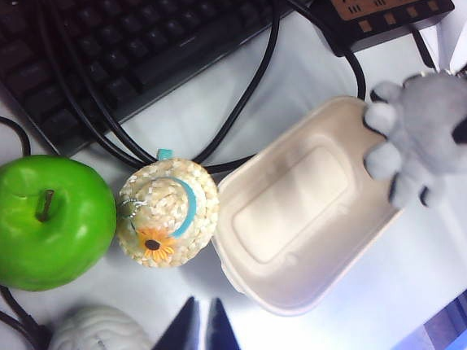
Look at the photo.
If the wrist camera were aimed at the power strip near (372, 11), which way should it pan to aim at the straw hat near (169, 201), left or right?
Left

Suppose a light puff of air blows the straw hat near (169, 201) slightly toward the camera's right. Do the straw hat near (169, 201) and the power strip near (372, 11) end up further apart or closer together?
Closer together

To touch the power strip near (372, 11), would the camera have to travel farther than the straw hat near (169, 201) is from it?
Yes

